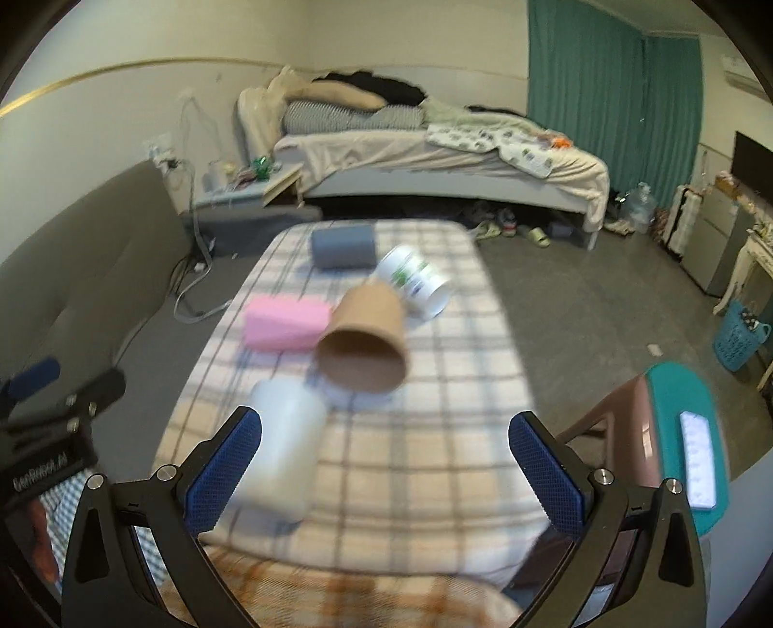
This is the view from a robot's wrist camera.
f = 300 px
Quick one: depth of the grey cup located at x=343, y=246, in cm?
42.8 cm.
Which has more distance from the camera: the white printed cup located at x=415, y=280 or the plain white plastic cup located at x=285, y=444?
The white printed cup.
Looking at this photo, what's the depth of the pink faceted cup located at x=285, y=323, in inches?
11.9 in.
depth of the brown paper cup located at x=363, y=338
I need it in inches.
13.6 in.
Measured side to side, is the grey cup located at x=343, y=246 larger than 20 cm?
No.
